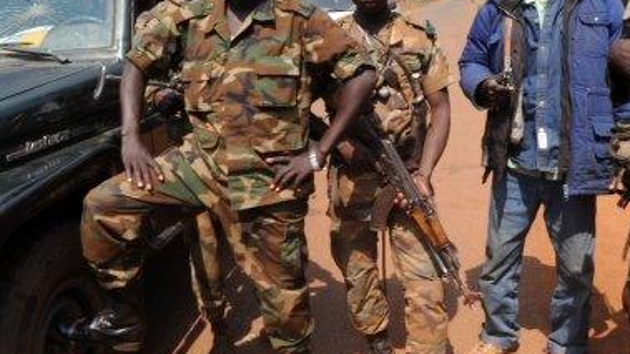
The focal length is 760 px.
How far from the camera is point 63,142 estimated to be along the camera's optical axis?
112 inches

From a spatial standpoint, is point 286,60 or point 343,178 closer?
point 286,60

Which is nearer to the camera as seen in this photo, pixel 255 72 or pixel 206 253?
pixel 255 72

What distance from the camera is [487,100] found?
312 cm

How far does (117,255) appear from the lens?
2721 millimetres

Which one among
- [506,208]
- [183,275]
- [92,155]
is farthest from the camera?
[183,275]

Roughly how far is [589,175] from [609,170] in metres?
0.08

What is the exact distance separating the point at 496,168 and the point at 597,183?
45cm

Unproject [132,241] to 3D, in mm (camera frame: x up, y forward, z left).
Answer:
(-226, 2695, 646)

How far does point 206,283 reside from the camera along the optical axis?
3.46 metres

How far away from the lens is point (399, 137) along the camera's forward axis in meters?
3.11

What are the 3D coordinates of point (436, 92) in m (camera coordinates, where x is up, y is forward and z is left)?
(0.34, 3.05, -0.48)

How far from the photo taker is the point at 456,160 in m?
7.31

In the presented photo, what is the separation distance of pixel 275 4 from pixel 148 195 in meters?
0.81

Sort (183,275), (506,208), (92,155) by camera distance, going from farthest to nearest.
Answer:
1. (183,275)
2. (506,208)
3. (92,155)

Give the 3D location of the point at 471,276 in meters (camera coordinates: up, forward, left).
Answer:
(-0.57, 4.53, -0.91)

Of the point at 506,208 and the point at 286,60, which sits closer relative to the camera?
the point at 286,60

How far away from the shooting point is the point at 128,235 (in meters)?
2.66

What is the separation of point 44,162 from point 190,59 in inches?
24.9

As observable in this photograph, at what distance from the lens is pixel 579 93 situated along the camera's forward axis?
2.99 metres

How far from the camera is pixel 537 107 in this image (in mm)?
3116

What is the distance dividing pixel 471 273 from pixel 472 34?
174 centimetres

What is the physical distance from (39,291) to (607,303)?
9.44 ft
